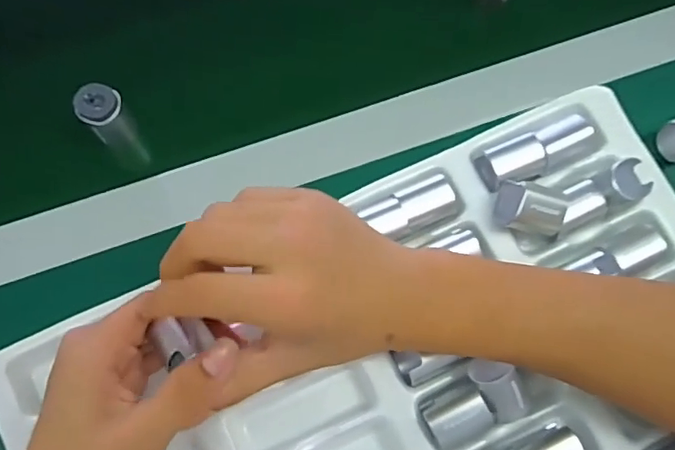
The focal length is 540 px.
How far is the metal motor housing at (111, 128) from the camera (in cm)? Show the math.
Edges: (79, 88), (152, 163)
Real span ≈ 7.6 cm
Span in the image = √((152 − 79)² + (163 − 88)²) = 105 px
Distance from the camera = focal length × real span ÷ span in the image = 540 × 7.6 ÷ 105 = 39.1 cm
